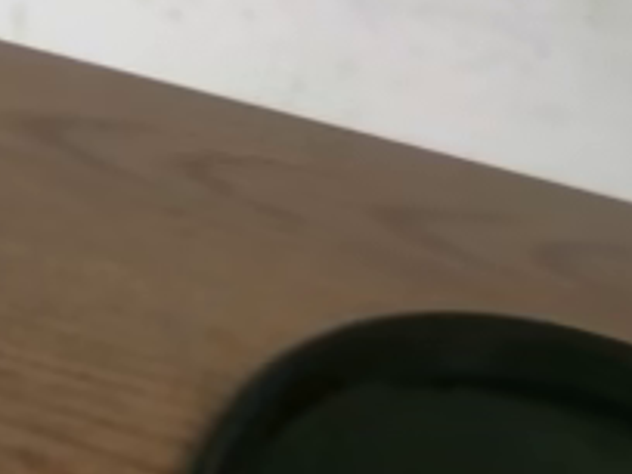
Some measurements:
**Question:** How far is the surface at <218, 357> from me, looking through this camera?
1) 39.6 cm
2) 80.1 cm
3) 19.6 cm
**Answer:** 1

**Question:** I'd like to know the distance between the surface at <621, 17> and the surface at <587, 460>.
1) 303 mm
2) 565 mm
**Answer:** 1

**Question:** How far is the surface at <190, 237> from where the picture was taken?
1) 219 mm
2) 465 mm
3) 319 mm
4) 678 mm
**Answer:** 2

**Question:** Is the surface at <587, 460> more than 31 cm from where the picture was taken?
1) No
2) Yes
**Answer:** 2

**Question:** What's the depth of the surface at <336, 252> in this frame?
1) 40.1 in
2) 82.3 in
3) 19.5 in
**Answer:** 3

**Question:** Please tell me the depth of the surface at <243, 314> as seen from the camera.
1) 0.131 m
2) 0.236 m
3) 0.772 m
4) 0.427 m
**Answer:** 4

